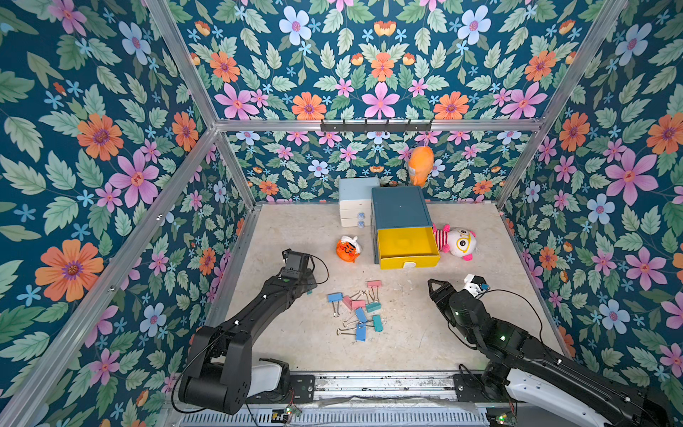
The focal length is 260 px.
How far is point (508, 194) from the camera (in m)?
1.195
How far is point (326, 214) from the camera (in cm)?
118.5
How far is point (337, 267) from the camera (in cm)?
101.3
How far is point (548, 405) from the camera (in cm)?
56.3
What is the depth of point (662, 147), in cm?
59.5
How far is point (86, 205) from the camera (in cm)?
53.9
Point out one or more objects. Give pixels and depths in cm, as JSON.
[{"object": "blue binder clip bottom", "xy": [361, 329], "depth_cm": 84.5}, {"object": "black hook rail", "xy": [408, 126], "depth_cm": 94.1}]
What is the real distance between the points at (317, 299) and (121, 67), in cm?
81.6
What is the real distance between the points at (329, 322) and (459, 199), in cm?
82.9
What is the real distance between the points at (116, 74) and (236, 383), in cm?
72.9
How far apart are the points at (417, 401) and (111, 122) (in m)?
1.036
